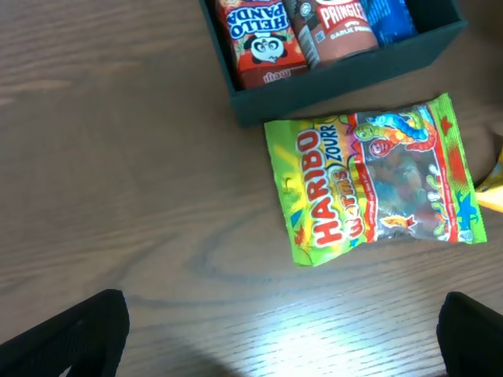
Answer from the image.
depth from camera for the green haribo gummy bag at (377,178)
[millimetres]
~300 millimetres
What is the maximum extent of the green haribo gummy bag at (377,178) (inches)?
~6.9 inches
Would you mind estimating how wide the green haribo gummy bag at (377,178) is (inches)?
~4.7 inches
